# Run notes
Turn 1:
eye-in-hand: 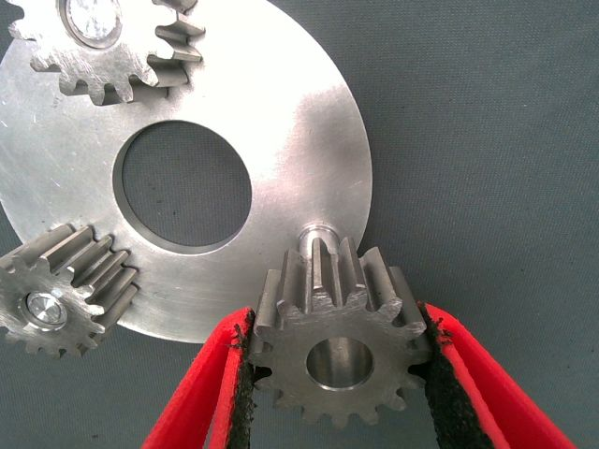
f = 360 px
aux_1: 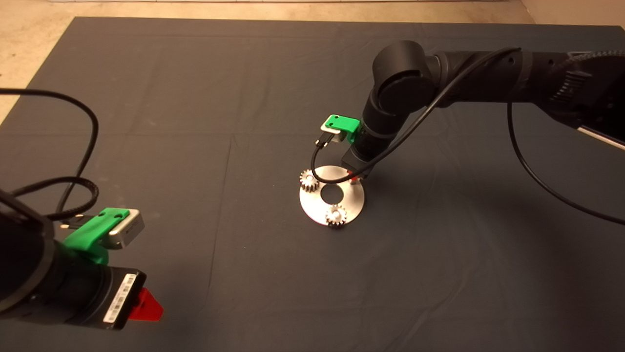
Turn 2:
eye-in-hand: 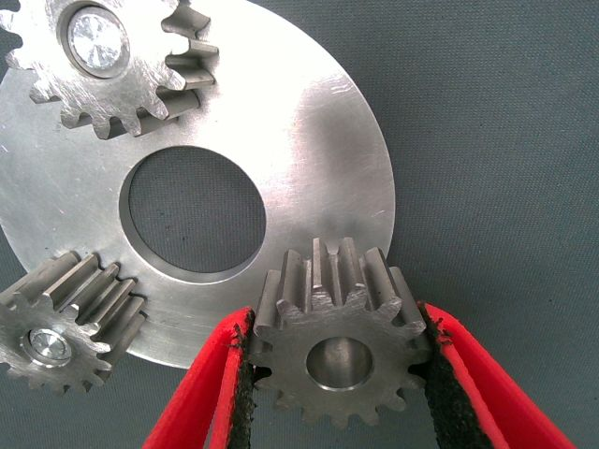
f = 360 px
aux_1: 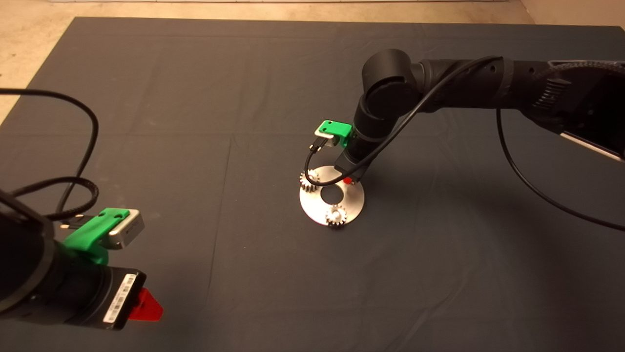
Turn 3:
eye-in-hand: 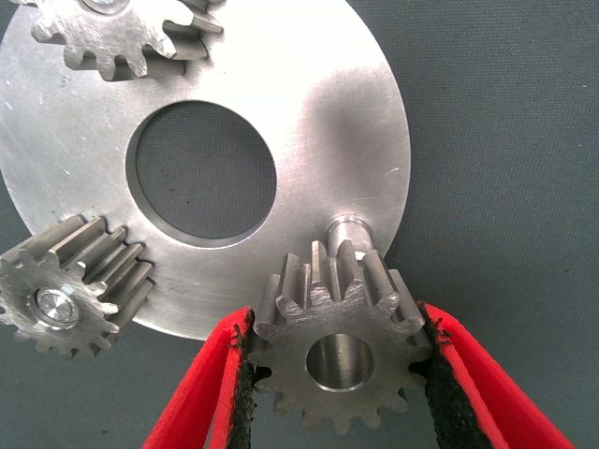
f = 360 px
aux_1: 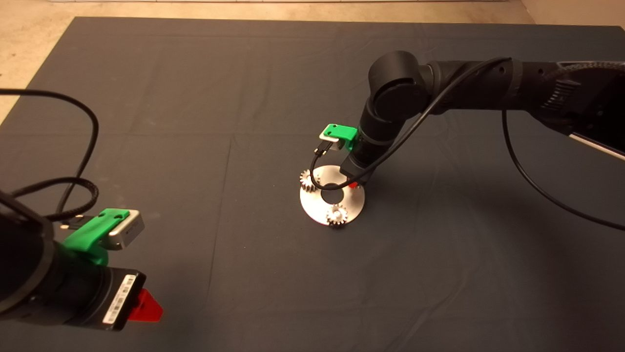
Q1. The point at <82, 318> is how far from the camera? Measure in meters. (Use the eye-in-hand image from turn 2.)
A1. 0.113 m from the camera.

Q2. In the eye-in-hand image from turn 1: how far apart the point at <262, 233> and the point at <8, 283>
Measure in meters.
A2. Around 0.085 m.

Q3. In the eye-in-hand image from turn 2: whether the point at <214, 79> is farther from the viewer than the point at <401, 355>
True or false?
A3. True

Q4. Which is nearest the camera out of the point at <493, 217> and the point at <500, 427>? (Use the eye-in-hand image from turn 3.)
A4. The point at <500, 427>, by the look of it.

